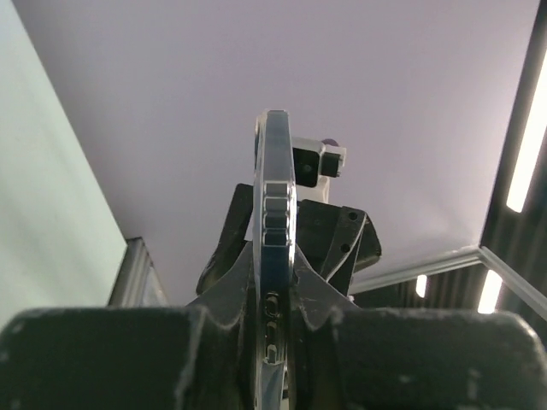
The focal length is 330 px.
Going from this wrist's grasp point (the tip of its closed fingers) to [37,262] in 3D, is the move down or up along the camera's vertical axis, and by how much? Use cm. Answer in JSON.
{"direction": "down", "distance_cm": 4.8}

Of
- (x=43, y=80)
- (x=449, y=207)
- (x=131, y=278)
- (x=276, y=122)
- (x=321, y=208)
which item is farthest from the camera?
(x=449, y=207)

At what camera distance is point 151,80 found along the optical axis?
607 mm

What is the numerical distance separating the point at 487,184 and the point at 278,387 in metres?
0.97

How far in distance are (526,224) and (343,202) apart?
2045mm

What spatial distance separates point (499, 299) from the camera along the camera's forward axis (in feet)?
8.62

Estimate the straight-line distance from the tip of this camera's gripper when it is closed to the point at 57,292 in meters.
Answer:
0.40

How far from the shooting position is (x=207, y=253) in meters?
0.83

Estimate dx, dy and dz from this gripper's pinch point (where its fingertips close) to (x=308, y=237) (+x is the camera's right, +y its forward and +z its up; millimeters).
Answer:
(30, 144, -8)

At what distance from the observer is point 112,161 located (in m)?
0.67

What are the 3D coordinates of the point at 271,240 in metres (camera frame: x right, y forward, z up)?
(-0.001, 0.094, -0.009)

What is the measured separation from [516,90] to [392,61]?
33.2 cm

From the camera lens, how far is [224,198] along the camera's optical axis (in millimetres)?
759

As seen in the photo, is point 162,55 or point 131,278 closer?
point 162,55

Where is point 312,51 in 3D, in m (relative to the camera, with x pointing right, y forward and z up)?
(0.069, 0.635, 0.298)

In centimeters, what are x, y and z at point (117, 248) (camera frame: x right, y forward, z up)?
(-30.5, 63.7, -7.8)

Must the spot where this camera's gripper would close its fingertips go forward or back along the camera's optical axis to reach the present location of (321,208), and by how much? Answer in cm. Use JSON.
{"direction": "forward", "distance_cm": 16.3}

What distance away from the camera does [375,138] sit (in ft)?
2.48

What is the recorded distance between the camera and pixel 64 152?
0.51 metres

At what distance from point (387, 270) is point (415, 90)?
0.51 metres

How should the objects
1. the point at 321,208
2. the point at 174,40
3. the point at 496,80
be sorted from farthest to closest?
1. the point at 496,80
2. the point at 174,40
3. the point at 321,208

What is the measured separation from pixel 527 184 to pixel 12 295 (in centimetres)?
261.0

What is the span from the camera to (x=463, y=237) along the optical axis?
97.2 centimetres

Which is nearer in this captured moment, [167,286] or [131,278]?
[131,278]

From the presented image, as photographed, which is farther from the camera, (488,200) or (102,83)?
(488,200)

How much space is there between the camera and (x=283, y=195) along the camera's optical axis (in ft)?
0.31

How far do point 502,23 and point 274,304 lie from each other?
842 millimetres
